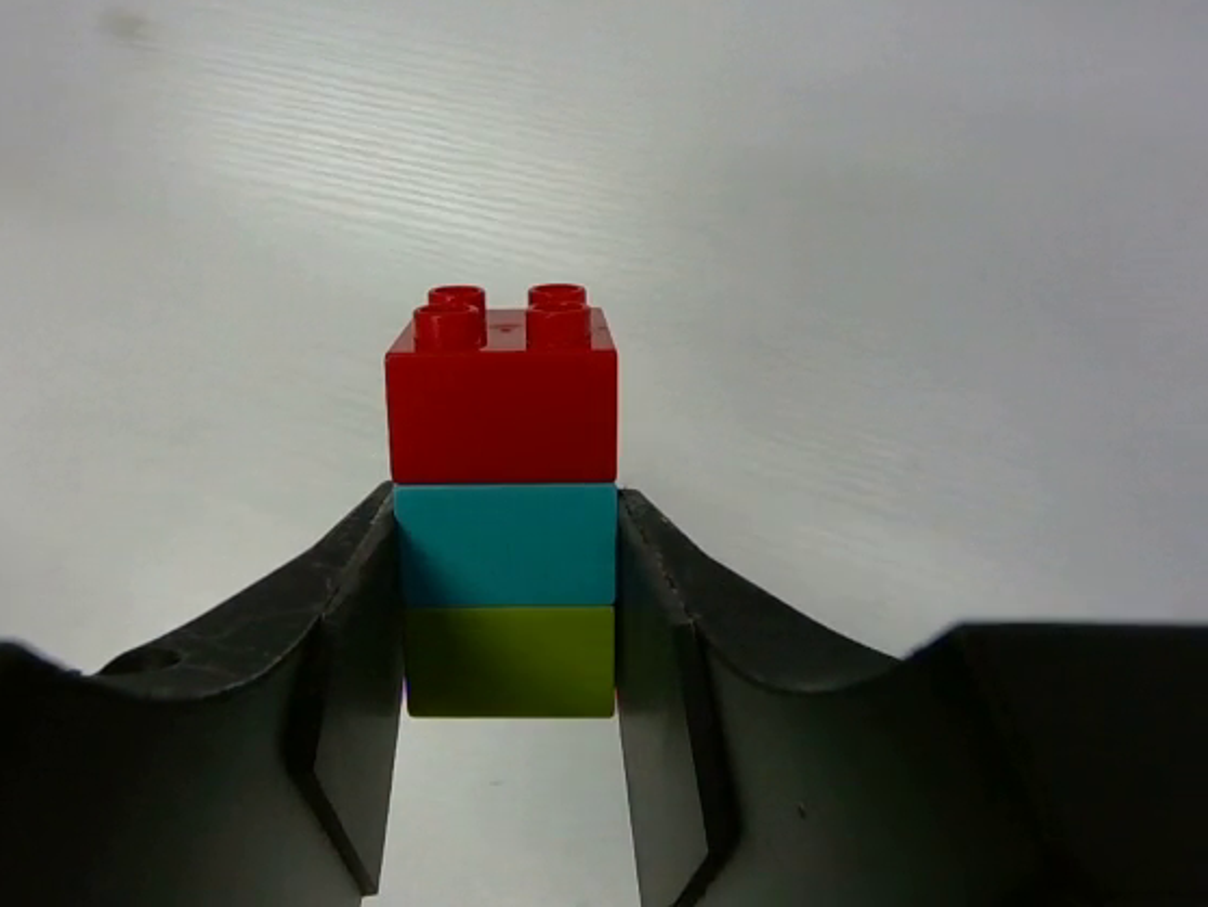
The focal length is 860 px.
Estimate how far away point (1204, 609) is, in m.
0.22
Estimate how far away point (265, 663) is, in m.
0.07
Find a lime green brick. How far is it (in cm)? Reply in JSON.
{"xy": [475, 659], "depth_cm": 12.9}
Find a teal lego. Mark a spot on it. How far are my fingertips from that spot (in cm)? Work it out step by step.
Where the fingertips would meet: pixel (508, 503), depth ≈ 14.9 cm
Teal lego: pixel (479, 544), depth ≈ 12.5 cm
Forward = object depth - fingertip depth = 12.5 - 14.9 = -2.4 cm
Right of the fingertips ≈ -0.4 cm
Down from the fingertips ≈ 0.3 cm
Total distance = √(forward² + right² + down²) = √((-2.4)² + (-0.4)² + 0.3²) = 2.5 cm
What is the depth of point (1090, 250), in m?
0.23
